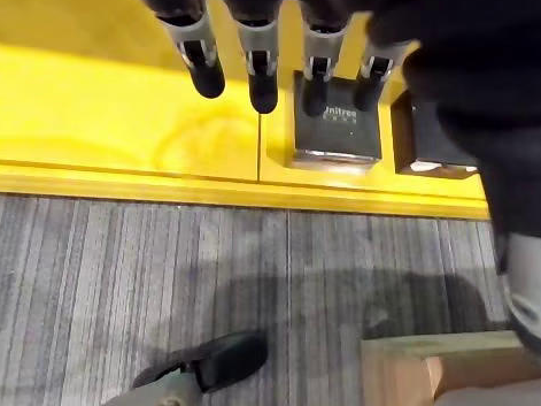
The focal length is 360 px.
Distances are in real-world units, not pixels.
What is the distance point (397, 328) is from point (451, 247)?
18.9 cm

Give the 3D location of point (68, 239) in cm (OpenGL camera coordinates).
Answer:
(-30.1, -5.5, -56.8)

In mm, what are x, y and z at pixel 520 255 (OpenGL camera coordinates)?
(52, -11, -71)

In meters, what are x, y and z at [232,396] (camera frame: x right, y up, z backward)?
(-0.055, -0.290, -0.553)

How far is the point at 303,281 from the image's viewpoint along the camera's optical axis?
60.5cm

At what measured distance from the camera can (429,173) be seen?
497 millimetres

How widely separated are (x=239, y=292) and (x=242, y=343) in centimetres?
7.8

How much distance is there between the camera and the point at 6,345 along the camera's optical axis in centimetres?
53.2

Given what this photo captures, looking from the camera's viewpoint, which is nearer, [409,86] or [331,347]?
[409,86]

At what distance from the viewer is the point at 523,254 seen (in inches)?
2.76

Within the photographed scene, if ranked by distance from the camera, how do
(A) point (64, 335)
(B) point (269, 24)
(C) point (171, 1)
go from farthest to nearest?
1. (A) point (64, 335)
2. (B) point (269, 24)
3. (C) point (171, 1)

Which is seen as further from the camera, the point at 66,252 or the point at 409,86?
the point at 66,252

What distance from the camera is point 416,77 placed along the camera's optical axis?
2.57 inches

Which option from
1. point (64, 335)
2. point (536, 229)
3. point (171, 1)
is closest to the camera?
point (536, 229)

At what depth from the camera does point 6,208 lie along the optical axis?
1.835 feet

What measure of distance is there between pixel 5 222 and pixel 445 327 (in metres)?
0.718

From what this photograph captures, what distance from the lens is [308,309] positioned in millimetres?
594

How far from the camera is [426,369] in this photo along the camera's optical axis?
1.556 feet

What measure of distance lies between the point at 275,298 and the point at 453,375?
0.907ft

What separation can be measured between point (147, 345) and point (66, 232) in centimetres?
20.8

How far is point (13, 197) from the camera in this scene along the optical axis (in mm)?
562

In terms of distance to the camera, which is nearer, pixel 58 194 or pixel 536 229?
pixel 536 229
